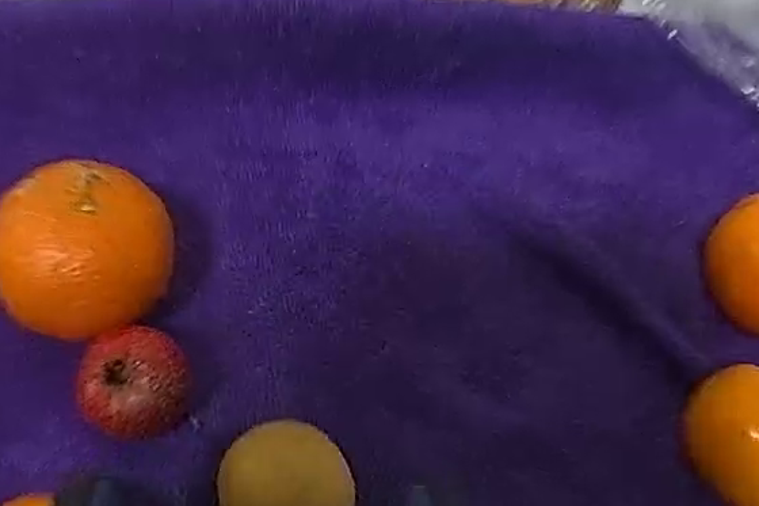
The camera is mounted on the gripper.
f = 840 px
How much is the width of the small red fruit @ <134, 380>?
23 mm.
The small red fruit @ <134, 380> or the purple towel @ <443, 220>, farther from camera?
The purple towel.
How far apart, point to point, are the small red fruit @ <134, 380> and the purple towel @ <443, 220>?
104 mm.
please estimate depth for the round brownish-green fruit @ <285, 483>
157 mm.
